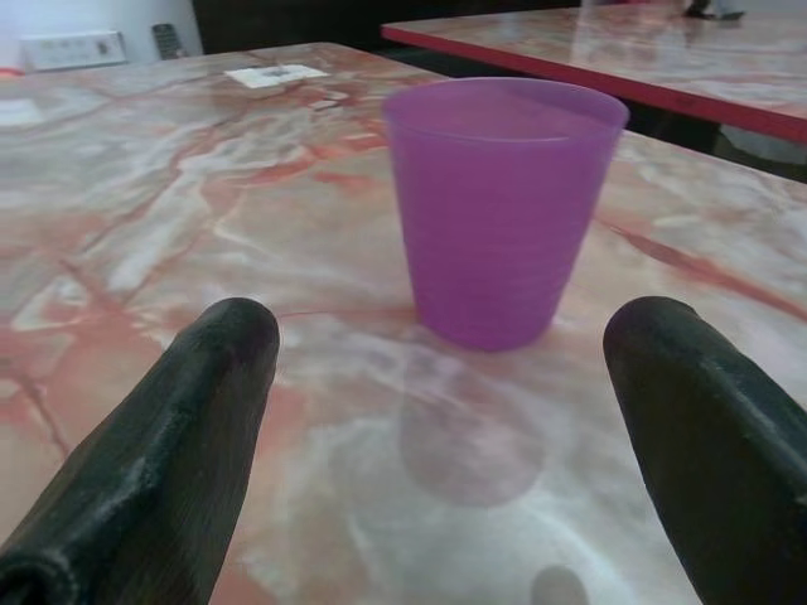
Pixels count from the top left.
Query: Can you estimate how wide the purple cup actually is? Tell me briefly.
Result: Probably around 6.1 cm.
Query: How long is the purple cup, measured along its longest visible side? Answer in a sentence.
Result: My estimate is 9.4 cm.
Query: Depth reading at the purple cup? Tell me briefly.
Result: 14.3 cm.
